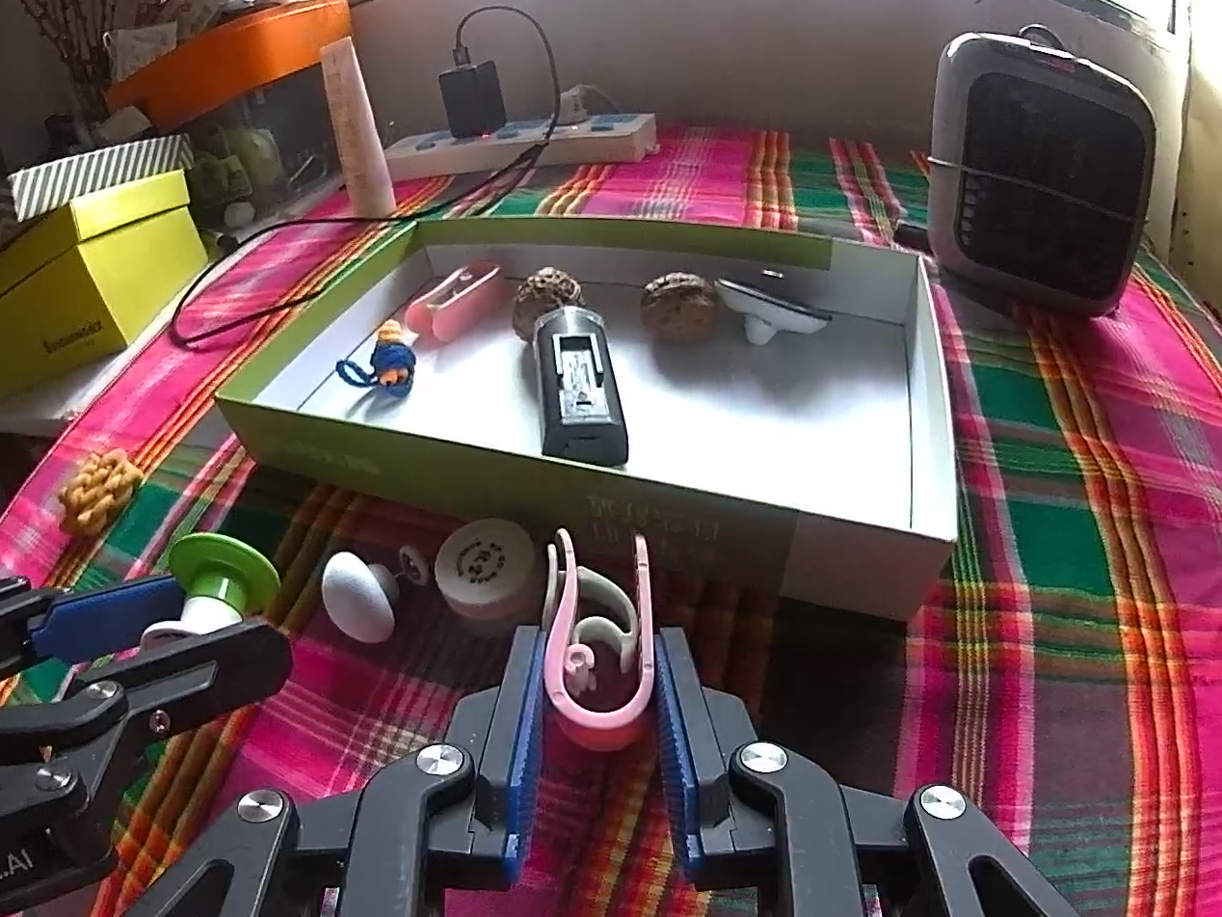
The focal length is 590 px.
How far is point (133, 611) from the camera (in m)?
0.12
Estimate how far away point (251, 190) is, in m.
0.47
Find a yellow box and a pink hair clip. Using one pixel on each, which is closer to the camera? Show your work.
Yellow box: pixel (101, 291), depth ≈ 30.7 cm
Pink hair clip: pixel (449, 309), depth ≈ 24.0 cm
Comparison: 24.0 < 30.7
Closer to the camera: pink hair clip
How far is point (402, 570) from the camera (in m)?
0.17
